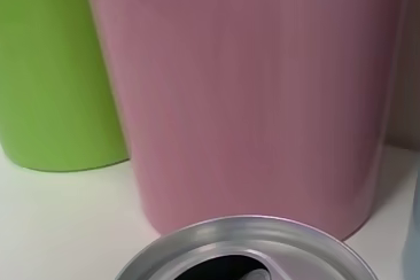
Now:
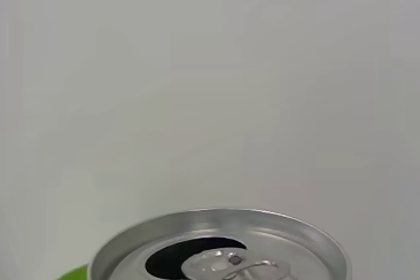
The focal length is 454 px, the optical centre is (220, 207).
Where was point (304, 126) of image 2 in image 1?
out of view
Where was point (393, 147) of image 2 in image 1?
out of view
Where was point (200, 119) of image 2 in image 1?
out of view
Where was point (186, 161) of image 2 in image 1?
out of view
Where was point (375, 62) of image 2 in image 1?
out of view
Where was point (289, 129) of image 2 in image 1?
out of view
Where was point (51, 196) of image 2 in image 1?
out of view
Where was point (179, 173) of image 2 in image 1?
out of view
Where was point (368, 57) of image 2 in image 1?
out of view
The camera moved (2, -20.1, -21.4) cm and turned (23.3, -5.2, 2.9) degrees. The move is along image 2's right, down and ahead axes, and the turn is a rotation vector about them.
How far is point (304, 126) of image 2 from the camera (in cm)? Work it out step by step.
Same point in image 1: out of view, so can't triangulate
Depth by eye ~ 43.1 cm
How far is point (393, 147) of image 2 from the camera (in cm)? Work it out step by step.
Same point in image 1: out of view, so can't triangulate
Depth by eye ~ 38.3 cm
